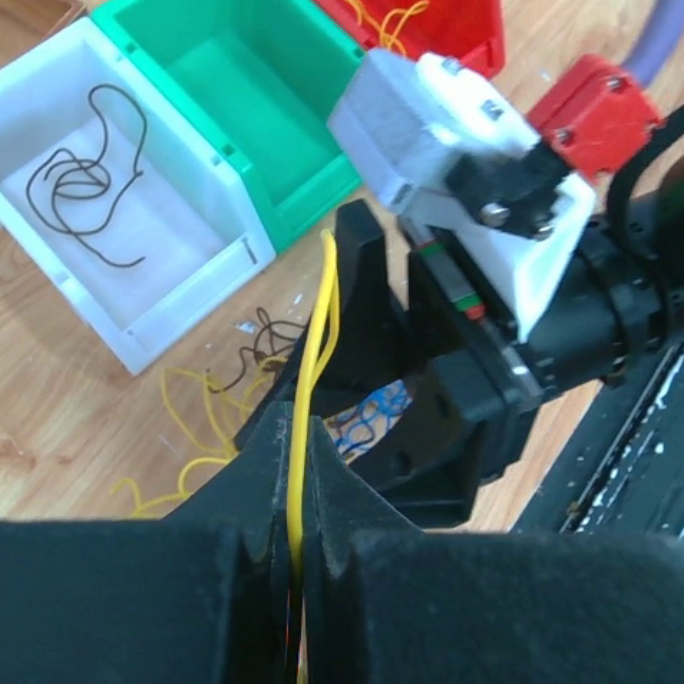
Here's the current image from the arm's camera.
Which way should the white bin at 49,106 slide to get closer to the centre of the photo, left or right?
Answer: right
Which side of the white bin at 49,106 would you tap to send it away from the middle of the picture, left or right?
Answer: right
